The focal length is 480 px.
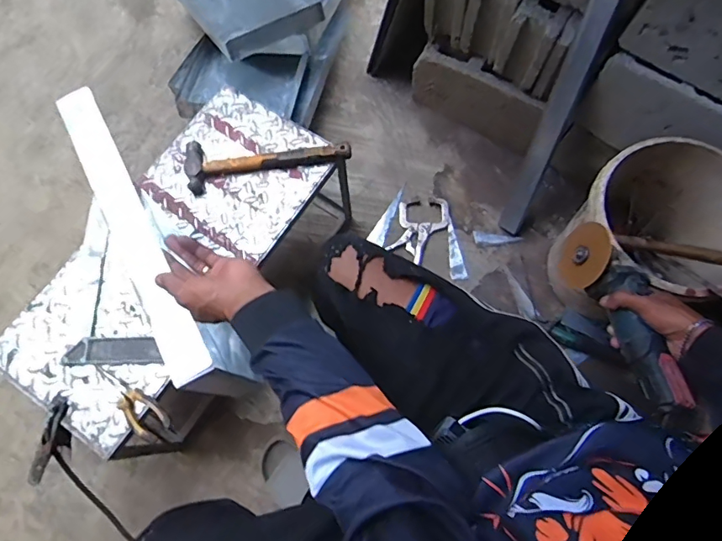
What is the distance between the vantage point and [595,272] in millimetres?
708

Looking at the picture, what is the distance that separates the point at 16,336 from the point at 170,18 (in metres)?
1.04

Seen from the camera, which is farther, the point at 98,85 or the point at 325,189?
the point at 98,85

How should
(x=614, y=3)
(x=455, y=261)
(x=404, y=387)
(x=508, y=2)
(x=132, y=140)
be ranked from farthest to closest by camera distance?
(x=132, y=140) → (x=455, y=261) → (x=508, y=2) → (x=614, y=3) → (x=404, y=387)

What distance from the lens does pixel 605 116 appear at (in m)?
1.00

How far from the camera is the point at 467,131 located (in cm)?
127.9

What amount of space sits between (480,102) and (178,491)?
1118 mm

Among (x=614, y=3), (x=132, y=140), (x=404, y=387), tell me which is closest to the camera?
(x=404, y=387)

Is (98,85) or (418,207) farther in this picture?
(98,85)

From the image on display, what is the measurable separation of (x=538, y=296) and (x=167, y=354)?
0.87 meters

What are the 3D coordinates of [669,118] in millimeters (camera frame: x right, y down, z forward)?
(596, -293, 923)

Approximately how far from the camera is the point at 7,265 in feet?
3.93

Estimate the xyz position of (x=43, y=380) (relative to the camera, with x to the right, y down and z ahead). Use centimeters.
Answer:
(-53.2, 18.4, 80.2)

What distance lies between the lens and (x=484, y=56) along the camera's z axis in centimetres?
108.6

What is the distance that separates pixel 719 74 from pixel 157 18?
141.2 centimetres

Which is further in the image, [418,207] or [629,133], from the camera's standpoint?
[418,207]

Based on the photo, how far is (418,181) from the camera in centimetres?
124.6

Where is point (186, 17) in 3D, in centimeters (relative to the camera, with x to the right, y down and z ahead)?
(-51.3, -74.3, 140.3)

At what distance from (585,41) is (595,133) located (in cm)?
22.2

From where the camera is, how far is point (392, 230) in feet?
3.92

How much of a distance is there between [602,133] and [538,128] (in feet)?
0.49

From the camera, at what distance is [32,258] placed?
1.19 metres

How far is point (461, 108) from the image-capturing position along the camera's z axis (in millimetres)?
1232
